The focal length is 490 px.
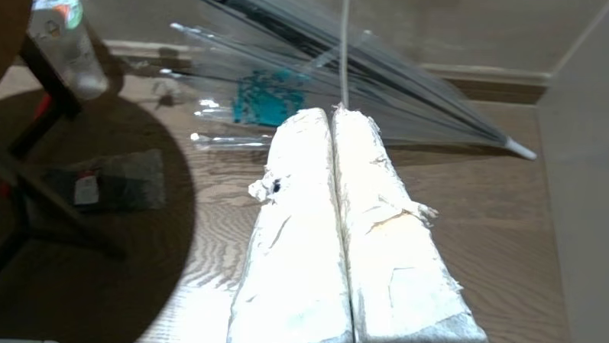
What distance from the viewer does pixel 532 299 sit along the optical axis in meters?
0.77

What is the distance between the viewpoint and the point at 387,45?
807 mm

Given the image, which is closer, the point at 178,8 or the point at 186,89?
the point at 178,8

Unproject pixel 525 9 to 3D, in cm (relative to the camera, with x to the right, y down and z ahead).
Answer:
(31.7, -23.4, 71.3)

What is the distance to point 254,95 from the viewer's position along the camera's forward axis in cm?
69.6

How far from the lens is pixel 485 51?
31.66 inches

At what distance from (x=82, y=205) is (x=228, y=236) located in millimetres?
234

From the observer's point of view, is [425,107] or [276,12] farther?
[425,107]

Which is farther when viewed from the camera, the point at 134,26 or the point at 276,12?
the point at 134,26

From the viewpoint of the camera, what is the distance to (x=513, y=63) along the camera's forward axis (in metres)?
0.83

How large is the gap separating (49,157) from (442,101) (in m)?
0.65

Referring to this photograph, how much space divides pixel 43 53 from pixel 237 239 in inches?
16.48

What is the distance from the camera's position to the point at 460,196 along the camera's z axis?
83.0 centimetres

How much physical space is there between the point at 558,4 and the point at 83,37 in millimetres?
720

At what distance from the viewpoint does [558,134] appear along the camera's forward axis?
0.81m

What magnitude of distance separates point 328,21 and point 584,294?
0.53 m

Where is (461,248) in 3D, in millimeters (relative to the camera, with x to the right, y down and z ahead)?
(247, 121, 798)

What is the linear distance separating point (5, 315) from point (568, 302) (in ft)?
2.75

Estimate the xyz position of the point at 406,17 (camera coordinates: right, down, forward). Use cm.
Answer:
(15.3, -23.3, 74.2)

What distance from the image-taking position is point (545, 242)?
80.6 cm

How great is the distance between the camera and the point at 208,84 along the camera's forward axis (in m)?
0.72
